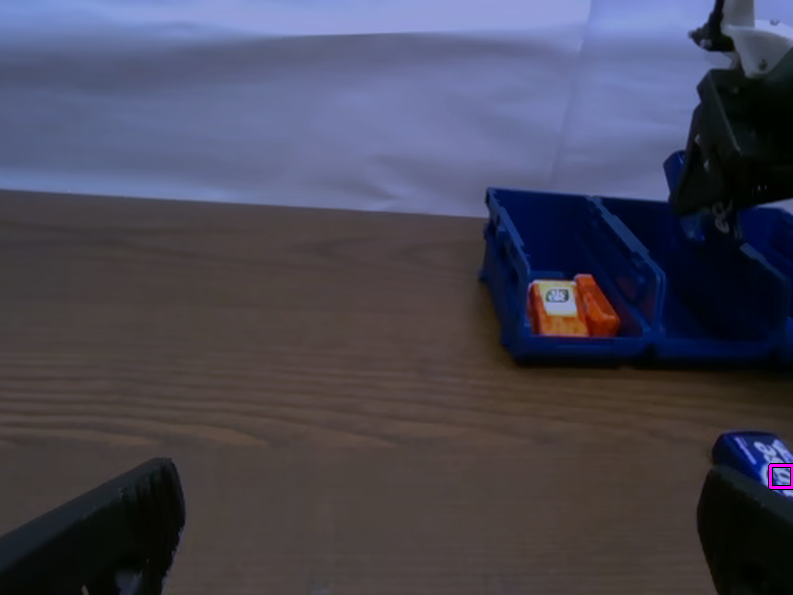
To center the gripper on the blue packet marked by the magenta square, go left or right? Right.
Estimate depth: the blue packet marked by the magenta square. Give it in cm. 30 cm.
